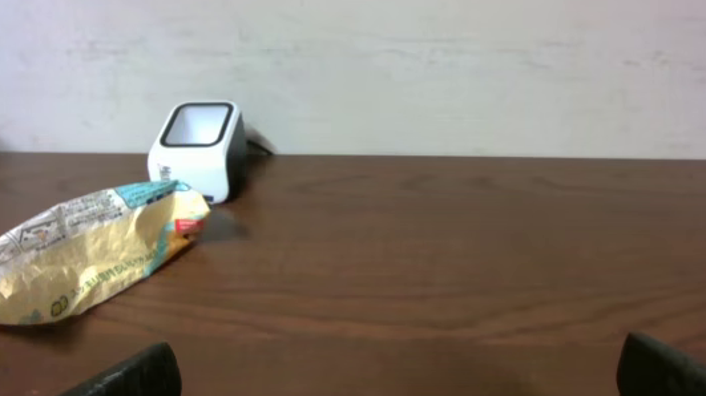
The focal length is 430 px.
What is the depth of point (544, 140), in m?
0.59
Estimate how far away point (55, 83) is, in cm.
57.5
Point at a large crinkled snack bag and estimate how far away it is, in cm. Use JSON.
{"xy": [97, 242], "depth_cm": 34.6}
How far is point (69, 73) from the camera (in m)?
0.57
